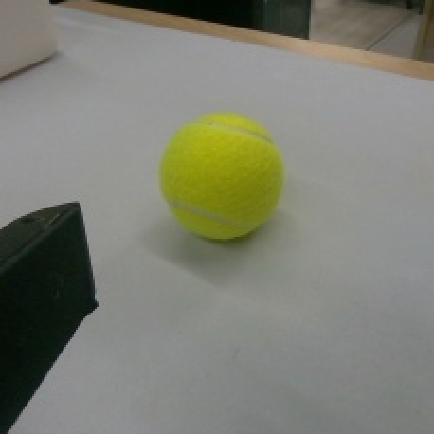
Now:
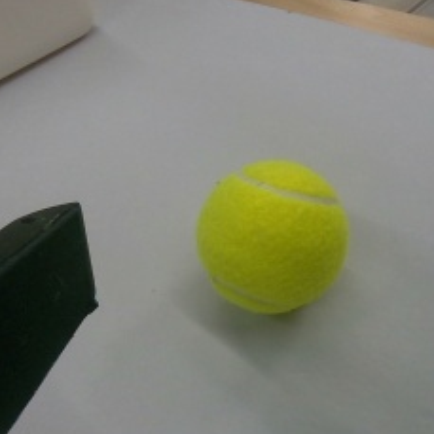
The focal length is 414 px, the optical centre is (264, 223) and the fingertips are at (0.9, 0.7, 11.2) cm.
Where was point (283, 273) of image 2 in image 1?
[231, 188]
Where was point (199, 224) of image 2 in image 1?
[162, 161]
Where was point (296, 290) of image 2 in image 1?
[242, 205]
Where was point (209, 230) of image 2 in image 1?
[170, 162]
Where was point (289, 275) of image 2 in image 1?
[236, 190]
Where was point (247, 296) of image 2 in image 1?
[202, 215]
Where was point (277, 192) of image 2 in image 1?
[224, 128]
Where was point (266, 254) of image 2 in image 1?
[217, 171]
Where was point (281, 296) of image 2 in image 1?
[230, 210]
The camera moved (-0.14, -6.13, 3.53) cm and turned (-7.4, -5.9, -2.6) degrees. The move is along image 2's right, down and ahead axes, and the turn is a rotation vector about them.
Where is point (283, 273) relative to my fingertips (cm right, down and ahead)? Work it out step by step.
Match in image 1: (231, 188)
Lens distortion: small
Corrected for the turn = (231, 188) rotated by (7.4, 5.9, 2.6) degrees = (276, 133)
Parallax in y = 133 - 273 = -140 px
Pixels from centre = 133 - 223 = -90 px
Depth = (focal length * move down - pixels from centre * move ahead) / parallax = (414 * (-6.13) - (-90) * 3.53) / (-140) = (-2537.82 - (-317.7)) / (-140) = -2220.12 / (-140) = 15.9 cm
Right of the camera = (x - centre x) * depth / focal length = (283 - 264) * 15.9 / 414 = 0.7 cm
Down from the camera = (y - centre y) * depth / focal length = (273 - 223) * 15.9 / 414 = 1.9 cm
From the fingertips = (right, down, depth) - fingertips = (0.7, 1.9, 15.9) - (0.9, 0.7, 11.2) = (-0.2, 1.2, 4.7) cm
Would closing now pinch that exact spot? no
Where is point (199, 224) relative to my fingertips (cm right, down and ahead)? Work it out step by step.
Match in image 1: (162, 161)
Lens distortion: small
Corrected for the turn = (162, 161) rotated by (7.4, 5.9, 2.6) degrees = (208, 103)
Parallax in y = 103 - 224 = -121 px
Pixels from centre = 103 - 223 = -120 px
Depth = (focal length * move down - pixels from centre * move ahead) / parallax = (414 * (-6.13) - (-120) * 3.53) / (-121) = (-2537.82 - (-423.6)) / (-121) = -2114.22 / (-121) = 17.5 cm
Right of the camera = (x - centre x) * depth / focal length = (199 - 264) * 17.5 / 414 = -2.7 cm
Down from the camera = (y - centre y) * depth / focal length = (224 - 223) * 17.5 / 414 = 0.0 cm
From the fingertips = (right, down, depth) - fingertips = (-2.7, 0.0, 17.5) - (0.9, 0.7, 11.2) = (-3.6, -0.7, 6.3) cm
Would closing now pinch that exact spot? no
